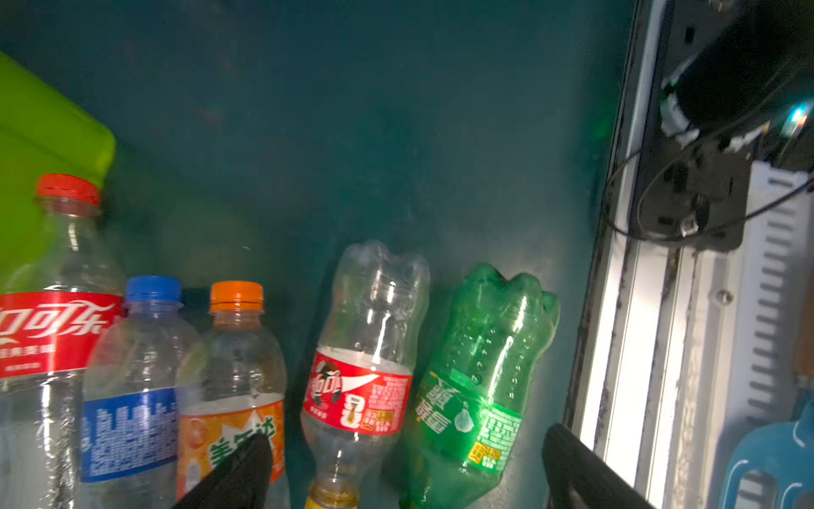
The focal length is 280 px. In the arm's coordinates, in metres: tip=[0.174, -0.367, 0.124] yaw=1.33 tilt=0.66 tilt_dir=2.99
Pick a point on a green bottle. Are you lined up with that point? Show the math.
Green bottle: pixel (462, 423)
Where the gripper would land if lowered straight down: (408, 395)
Gap right in the picture ≈ 0.027 m
Gap up in the picture ≈ -0.009 m
Picture right, in the arm's axes = (cos(yaw), sin(yaw)) = (cos(1.33), sin(1.33)) = (0.238, 0.971)
Picture up, in the arm's axes = (-sin(yaw), cos(yaw)) = (-0.971, 0.238)
Move = gap right · picture right + gap up · picture up = 0.027 · (0.238, 0.971) + (-0.009) · (-0.971, 0.238) = (0.015, 0.024) m
Target = tip + move = (0.174, -0.367) + (0.015, 0.024) = (0.189, -0.343) m
Distance to move = √(0.015² + 0.024²) = 0.028 m
Lined up (within 0.02 m)? 0.028 ≥ 0.02, so no
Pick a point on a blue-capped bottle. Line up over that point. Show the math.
Blue-capped bottle: pixel (128, 405)
Where the gripper would land if lowered straight down: (408, 395)
Gap right in the picture ≈ -0.156 m
Gap up in the picture ≈ -0.004 m
Picture right, in the arm's axes = (cos(yaw), sin(yaw)) = (cos(1.33), sin(1.33)) = (0.238, 0.971)
Picture up, in the arm's axes = (-sin(yaw), cos(yaw)) = (-0.971, 0.238)
Move = gap right · picture right + gap up · picture up = -0.156 · (0.238, 0.971) + (-0.004) · (-0.971, 0.238) = (-0.033, -0.152) m
Target = tip + move = (0.174, -0.367) + (-0.033, -0.152) = (0.141, -0.519) m
Distance to move = √((-0.033)² + (-0.152)²) = 0.156 m
Lined up already (within 0.02 m)? 0.156 ≥ 0.02, so no
